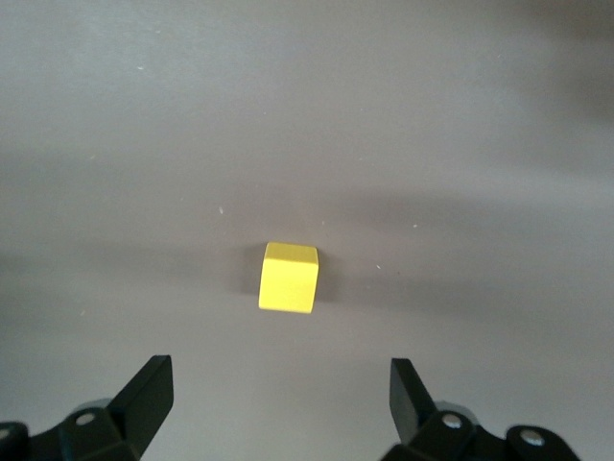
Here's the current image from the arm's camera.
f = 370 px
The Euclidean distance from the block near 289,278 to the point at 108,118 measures 22.2 cm.
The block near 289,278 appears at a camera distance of 33.5 cm.
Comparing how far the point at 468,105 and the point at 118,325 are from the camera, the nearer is the point at 468,105.
